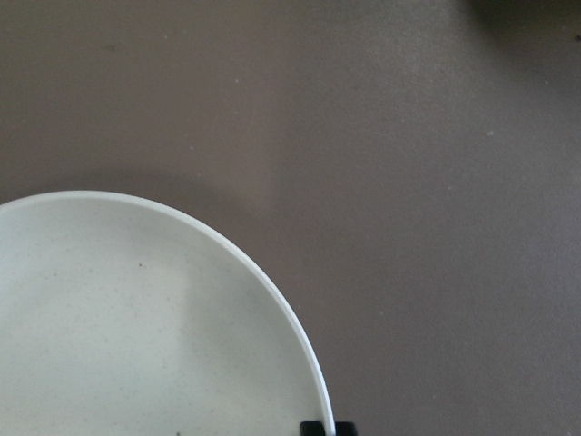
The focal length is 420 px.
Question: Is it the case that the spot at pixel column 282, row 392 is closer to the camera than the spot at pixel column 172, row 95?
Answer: Yes.

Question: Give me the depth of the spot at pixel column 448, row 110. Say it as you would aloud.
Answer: Seven inches.

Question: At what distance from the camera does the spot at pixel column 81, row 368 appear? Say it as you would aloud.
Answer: Seven inches.

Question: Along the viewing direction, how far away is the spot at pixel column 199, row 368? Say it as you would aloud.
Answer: Seven inches.

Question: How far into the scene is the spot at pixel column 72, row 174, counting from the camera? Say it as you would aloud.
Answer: Eight inches.

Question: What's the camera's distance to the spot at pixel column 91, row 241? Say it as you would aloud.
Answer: Seven inches.

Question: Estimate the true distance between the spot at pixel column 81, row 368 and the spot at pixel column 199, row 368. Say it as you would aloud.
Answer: Two inches.

